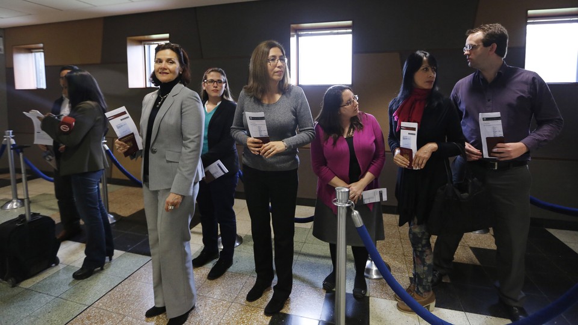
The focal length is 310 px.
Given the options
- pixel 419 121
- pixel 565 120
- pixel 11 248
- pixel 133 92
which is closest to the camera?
pixel 419 121

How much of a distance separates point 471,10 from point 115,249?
441cm

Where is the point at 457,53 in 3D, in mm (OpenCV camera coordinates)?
(1907, -1231, 3498)

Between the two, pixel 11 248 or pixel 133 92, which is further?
pixel 133 92

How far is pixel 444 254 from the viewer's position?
2.41 m

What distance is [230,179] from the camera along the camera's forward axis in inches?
94.6

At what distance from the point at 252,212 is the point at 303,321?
0.73m

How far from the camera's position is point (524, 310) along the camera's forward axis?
6.34 ft

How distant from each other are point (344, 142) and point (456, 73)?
246 centimetres

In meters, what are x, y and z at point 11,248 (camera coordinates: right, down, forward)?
(-1.98, 0.61, 2.20)

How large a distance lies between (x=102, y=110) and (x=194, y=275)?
4.74ft

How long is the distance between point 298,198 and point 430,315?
3030 millimetres

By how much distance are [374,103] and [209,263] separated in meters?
2.68

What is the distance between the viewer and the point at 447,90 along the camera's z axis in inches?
142

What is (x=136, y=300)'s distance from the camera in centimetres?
209

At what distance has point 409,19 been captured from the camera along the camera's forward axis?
3.58 metres

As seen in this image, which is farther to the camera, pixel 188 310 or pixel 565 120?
pixel 565 120

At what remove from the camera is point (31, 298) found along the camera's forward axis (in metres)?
2.11

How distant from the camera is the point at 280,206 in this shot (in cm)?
186

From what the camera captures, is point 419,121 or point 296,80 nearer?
point 419,121

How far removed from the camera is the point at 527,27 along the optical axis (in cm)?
342

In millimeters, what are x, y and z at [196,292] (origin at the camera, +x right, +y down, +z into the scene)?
(-649, 911, 2168)

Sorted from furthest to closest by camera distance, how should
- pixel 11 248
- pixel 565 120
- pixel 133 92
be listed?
pixel 133 92 > pixel 565 120 > pixel 11 248
